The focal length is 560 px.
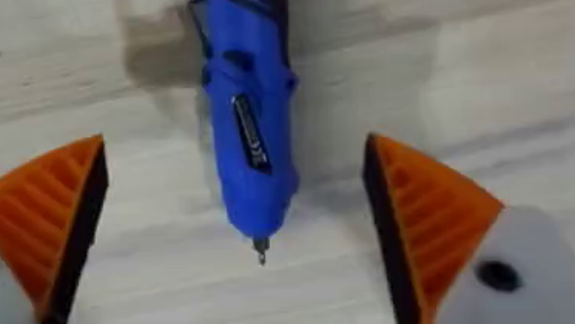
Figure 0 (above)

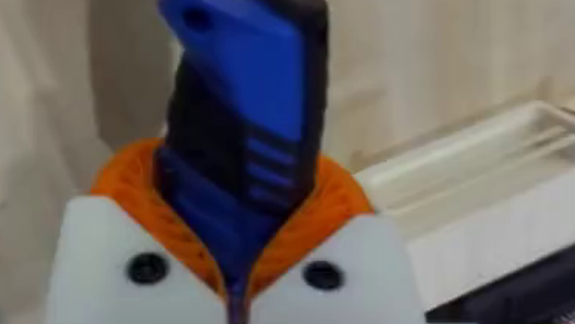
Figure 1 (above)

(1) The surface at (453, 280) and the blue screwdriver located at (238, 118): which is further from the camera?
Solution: surface at (453, 280)
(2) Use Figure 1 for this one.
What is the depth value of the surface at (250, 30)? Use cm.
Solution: 13.9
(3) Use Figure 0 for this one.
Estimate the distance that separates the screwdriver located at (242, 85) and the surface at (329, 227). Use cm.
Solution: 13.5
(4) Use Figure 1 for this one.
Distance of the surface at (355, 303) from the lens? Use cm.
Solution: 14.2
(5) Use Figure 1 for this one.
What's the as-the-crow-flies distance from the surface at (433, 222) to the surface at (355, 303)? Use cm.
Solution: 29.0
